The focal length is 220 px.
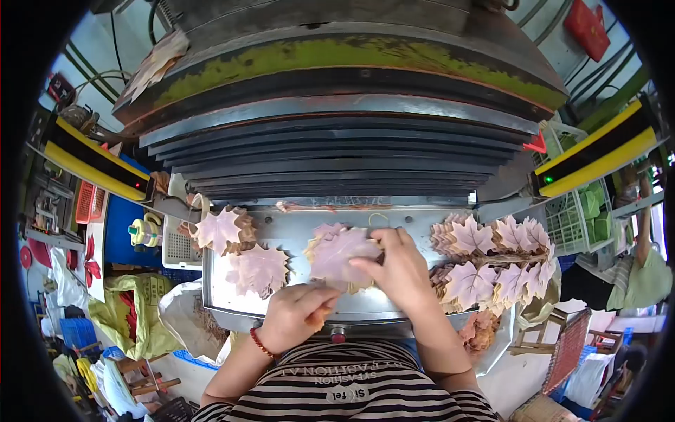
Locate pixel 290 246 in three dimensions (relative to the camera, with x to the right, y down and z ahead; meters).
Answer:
(-0.104, 0.053, 0.368)

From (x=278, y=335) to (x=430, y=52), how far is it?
1.091 feet

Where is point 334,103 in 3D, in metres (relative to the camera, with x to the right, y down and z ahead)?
(-0.013, -0.094, 0.164)

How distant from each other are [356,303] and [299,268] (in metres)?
0.113

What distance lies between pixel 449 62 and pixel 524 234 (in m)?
0.345

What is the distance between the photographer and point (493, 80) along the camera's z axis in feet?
0.400

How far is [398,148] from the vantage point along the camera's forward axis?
0.732 feet

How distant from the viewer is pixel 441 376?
25.9 centimetres

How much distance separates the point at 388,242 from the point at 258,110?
226mm

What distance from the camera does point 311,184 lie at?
304 millimetres

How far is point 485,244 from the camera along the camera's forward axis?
1.019 feet

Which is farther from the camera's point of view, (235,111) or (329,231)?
(329,231)

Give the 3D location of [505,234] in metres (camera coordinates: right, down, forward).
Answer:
(0.269, 0.031, 0.302)

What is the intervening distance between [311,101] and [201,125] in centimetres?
12.0

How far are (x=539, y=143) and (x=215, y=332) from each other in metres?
1.063

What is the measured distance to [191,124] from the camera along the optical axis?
164mm

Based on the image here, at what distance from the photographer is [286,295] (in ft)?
0.864

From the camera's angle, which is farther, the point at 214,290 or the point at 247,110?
the point at 214,290

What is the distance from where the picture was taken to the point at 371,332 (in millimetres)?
357

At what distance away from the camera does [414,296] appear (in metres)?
0.258

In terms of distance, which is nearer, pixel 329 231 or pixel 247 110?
pixel 247 110
